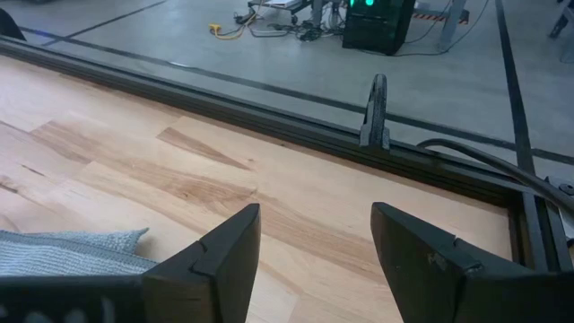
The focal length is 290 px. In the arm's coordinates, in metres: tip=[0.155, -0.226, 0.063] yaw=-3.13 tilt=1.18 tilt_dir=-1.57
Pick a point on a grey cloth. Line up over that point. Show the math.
Grey cloth: at (37, 255)
Spot straight below the gripper: (301, 302)
Gap right in the picture: about -0.156 m
Gap up in the picture: about 0.020 m
Picture right, in the arm's axes = (cos(yaw), sin(yaw)) = (cos(-3.13), sin(-3.13)) = (-1.000, -0.012)
Picture up, in the arm's axes = (-sin(yaw), cos(yaw)) = (0.012, -1.000)
Move = gap right * picture right + gap up * picture up = -0.156 * (-1.000, -0.012) + 0.020 * (0.012, -1.000) = (0.156, -0.018) m
Target = tip + move = (0.155, -0.226) + (0.156, -0.018) = (0.311, -0.244) m
Length of the move = sqrt(0.156^2 + (-0.018)^2) = 0.157 m
Lined up already (within 0.02 m)? 0.157 >= 0.02, so no
